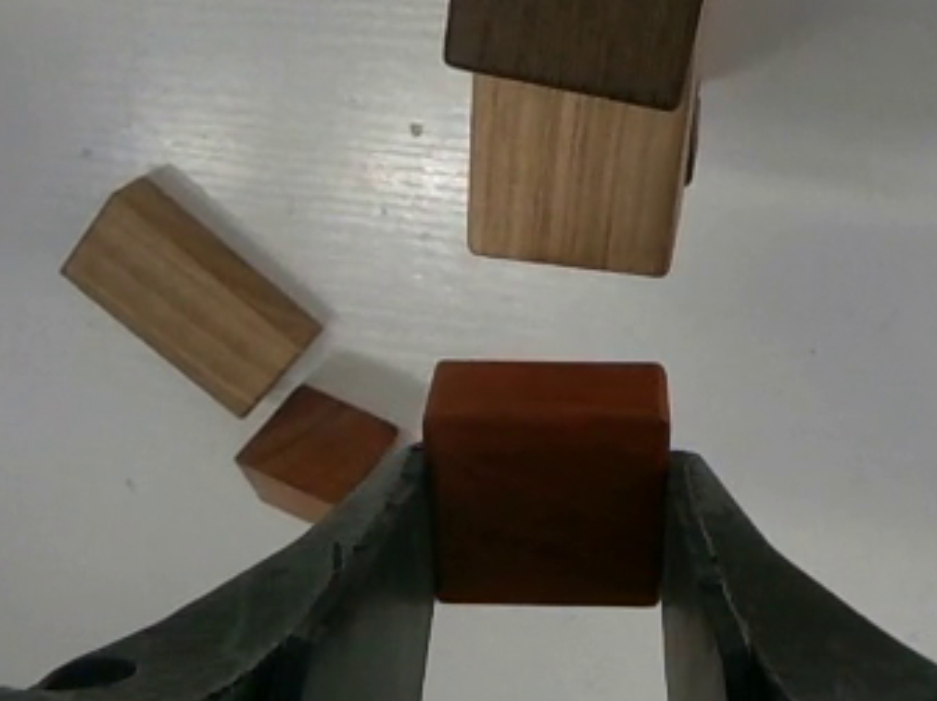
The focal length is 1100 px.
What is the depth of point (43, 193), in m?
0.283
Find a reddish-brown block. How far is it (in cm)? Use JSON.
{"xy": [546, 452], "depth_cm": 13.4}
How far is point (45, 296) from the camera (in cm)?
29.6
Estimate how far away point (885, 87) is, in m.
0.243
